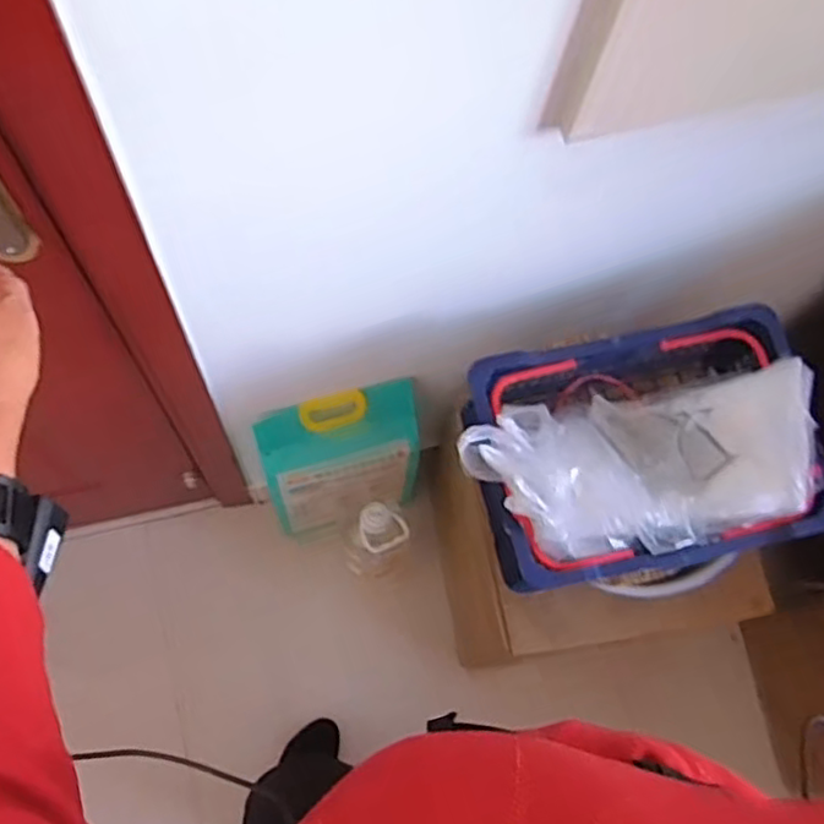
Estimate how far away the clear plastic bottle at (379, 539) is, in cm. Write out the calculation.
Edge pixels: (374, 501), (374, 576)
Actual size ≈ 13.2 cm
Size in the image = 576 - 501 = 75 px
Focal length ≈ 780 px
Distance = focal length * actual size / size in the image = 780 * 13.2 / 75 = 137.3 cm
